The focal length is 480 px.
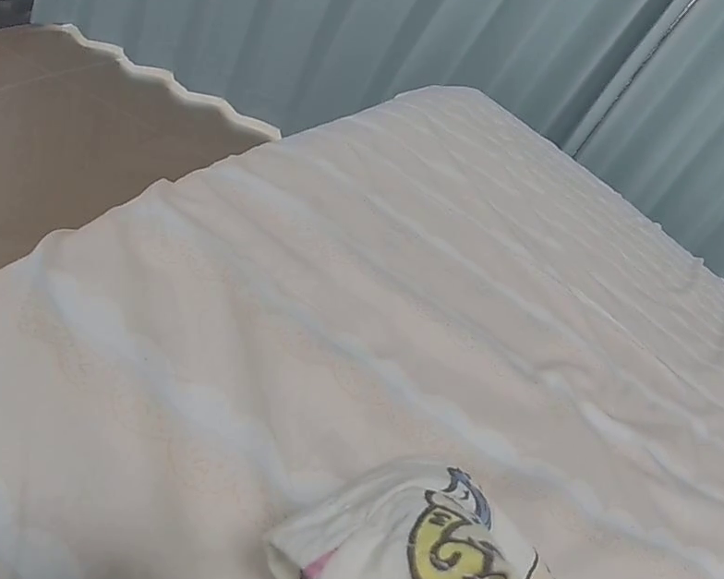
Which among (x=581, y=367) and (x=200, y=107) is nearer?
(x=581, y=367)

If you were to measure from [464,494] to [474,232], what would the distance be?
32.4cm

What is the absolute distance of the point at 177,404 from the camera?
176 millimetres

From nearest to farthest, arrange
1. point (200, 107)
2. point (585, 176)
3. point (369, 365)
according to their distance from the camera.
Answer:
point (369, 365) → point (585, 176) → point (200, 107)

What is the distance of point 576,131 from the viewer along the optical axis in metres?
1.088

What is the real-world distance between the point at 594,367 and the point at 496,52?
102.1 centimetres

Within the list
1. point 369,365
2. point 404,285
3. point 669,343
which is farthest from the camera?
point 669,343

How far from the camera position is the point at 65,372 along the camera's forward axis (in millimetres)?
168

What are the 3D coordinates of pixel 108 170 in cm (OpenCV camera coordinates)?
(-54.2, -25.4, 100.6)

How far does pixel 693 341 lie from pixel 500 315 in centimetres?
33.2

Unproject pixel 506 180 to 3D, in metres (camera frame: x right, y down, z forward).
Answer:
(0.173, -0.139, 0.577)

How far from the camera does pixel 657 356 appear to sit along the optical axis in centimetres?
38.1

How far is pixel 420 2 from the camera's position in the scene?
1.105 m

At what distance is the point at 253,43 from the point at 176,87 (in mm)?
288

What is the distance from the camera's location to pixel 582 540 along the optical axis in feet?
0.616

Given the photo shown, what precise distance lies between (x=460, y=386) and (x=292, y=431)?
0.098 m

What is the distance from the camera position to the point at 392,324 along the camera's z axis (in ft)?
0.863

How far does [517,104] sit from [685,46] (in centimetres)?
43.9

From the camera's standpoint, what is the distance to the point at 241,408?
18.5 cm

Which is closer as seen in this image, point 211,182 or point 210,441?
point 210,441

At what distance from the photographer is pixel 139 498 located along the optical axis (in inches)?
5.64

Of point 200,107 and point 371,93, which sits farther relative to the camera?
point 200,107

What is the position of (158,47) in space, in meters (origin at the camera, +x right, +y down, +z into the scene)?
(-0.625, -0.708, 1.371)
